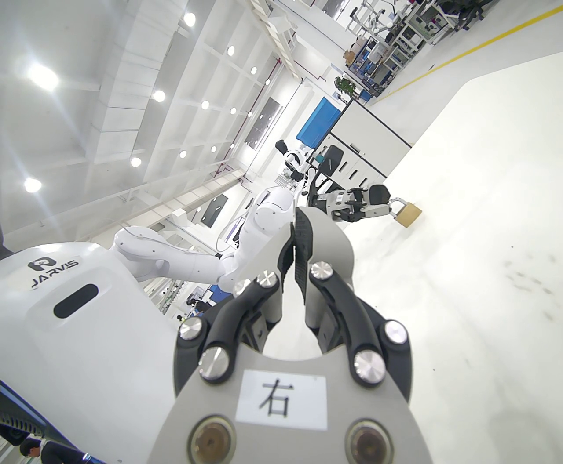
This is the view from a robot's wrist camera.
Depth to the spot at pixel (294,344), please. No need to be exact. Answer: The range from the camera to the spot at pixel (294,344) is 0.6 m.
Going by depth from the camera, is the spot at pixel (92,333) the nearer one relative to the spot at pixel (366,76)? Answer: Yep.
How much distance separates the camera from the spot at pixel (94,30)? No need to be exact. Answer: The camera is separated from the spot at pixel (94,30) by 2.1 m.
Need to know the nearer one: the spot at pixel (152,93) or the spot at pixel (307,252). Answer: Looking at the spot at pixel (152,93) and the spot at pixel (307,252), what sits nearer the lens is the spot at pixel (307,252).
